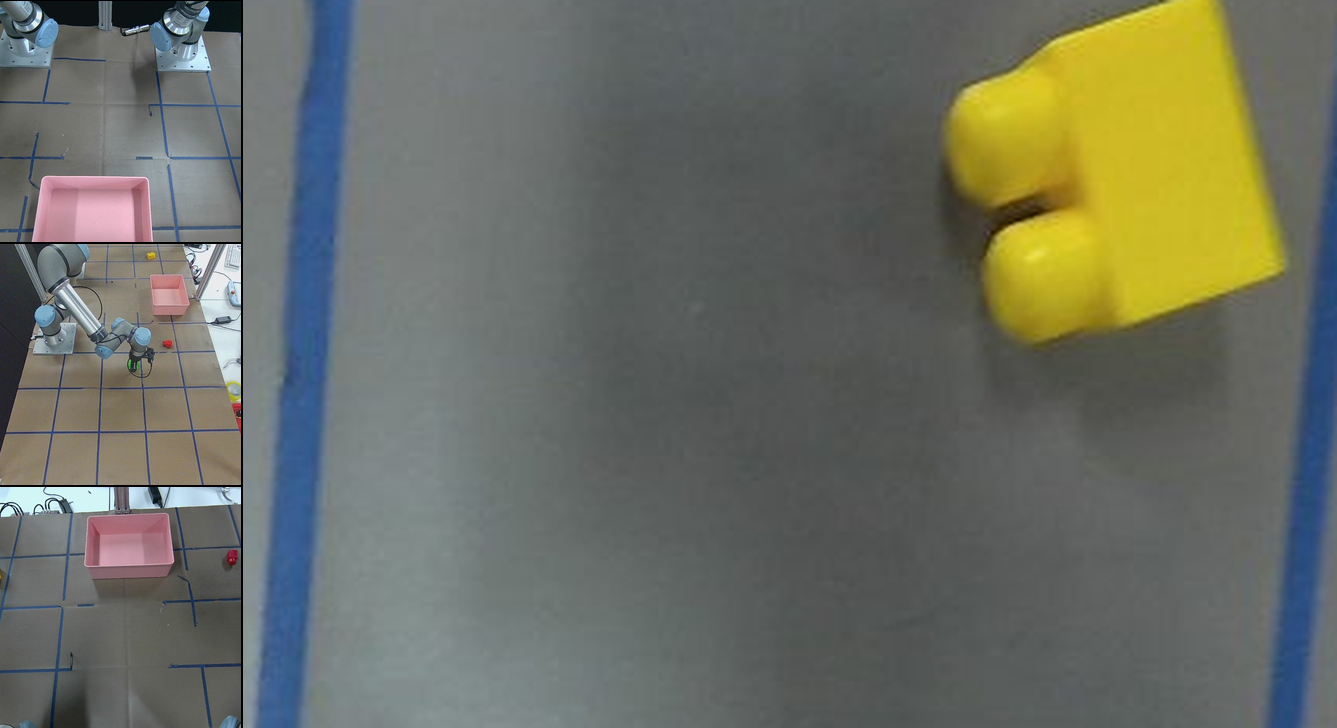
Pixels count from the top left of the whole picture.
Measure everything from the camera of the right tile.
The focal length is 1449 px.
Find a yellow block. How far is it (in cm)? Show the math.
Location: (1129, 211)
Endpoints: (1069, 34), (1153, 318)
Size in pixels = √((1153 - 1069)² + (318 - 34)²) = 296 px
Real size ≈ 6.3 cm
Depth = focal length × real size / size in pixels = 1449 × 6.3 / 296 = 30.8 cm
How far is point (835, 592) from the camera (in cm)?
34.0
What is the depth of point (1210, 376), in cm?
34.7
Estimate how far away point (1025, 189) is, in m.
0.318
